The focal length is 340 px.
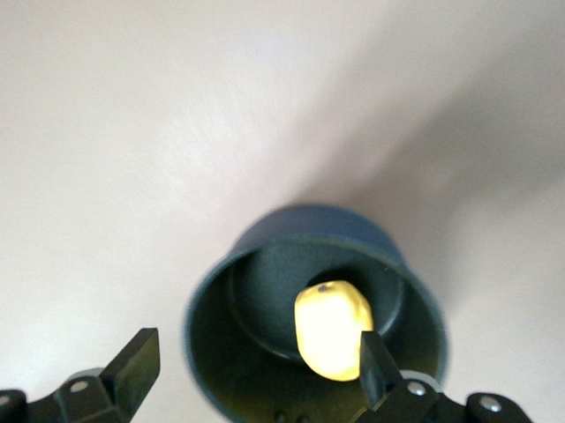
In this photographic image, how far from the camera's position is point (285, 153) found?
26.1 cm

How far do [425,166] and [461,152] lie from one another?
0.026 m

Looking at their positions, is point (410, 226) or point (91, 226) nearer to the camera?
point (410, 226)

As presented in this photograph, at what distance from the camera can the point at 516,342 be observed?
28.2 centimetres

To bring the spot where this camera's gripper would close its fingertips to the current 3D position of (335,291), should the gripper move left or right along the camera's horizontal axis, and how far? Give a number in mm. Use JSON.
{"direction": "right", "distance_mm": 46}

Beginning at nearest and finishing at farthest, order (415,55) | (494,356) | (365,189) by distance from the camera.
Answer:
(415,55) < (365,189) < (494,356)

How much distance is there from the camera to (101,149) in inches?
10.95

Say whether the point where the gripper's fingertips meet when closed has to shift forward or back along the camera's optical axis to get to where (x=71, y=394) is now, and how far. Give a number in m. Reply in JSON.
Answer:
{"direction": "back", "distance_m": 0.063}

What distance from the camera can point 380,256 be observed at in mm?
185

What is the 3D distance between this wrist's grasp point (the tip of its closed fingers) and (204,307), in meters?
0.092

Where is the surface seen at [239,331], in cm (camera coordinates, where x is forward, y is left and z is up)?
(29.1, 3.8, -10.2)

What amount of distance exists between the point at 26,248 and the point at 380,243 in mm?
320

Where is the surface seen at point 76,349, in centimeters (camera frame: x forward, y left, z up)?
(34.8, 21.4, -14.1)

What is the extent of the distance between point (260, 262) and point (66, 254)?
0.186m

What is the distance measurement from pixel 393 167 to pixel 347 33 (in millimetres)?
99

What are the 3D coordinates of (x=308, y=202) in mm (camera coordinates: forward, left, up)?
(269, -19, 8)

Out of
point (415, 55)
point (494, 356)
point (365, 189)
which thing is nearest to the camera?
point (415, 55)

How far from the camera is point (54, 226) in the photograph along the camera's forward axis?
30.6cm

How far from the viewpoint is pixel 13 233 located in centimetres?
31.4

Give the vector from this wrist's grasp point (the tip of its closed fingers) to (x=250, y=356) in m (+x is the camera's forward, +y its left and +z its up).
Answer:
(0.120, 0.018, -0.060)

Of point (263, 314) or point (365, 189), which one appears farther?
point (263, 314)

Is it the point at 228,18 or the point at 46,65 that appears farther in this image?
the point at 46,65

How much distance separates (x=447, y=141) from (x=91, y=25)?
274mm

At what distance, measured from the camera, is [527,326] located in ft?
0.908

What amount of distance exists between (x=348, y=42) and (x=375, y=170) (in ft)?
0.300

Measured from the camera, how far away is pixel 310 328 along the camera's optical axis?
0.242 meters

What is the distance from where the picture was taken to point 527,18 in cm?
21.5
